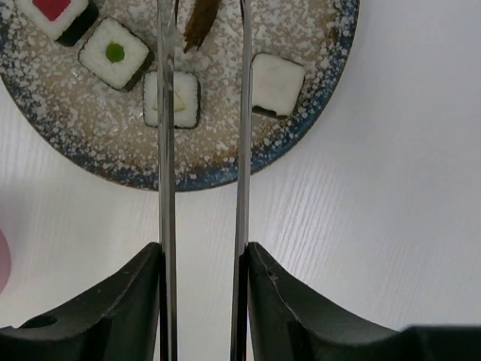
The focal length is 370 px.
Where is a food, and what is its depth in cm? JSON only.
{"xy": [113, 53], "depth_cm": 26.8}
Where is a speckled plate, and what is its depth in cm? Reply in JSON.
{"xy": [304, 8], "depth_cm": 27.7}
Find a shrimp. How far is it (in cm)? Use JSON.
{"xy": [197, 31], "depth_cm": 28.2}
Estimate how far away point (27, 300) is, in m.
0.339
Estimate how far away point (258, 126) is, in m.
0.294
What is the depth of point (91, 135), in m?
0.299
